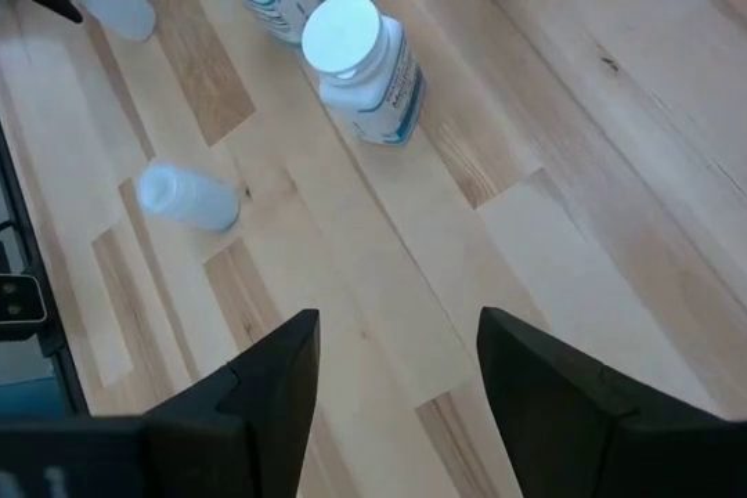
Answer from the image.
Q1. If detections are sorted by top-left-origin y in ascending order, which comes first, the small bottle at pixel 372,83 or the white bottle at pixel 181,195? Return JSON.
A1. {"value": "the small bottle"}

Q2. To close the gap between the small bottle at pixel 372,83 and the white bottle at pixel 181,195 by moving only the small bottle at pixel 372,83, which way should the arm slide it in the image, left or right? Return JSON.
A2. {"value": "left"}

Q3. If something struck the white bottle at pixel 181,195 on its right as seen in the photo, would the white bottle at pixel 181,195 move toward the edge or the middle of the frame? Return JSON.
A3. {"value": "the edge"}

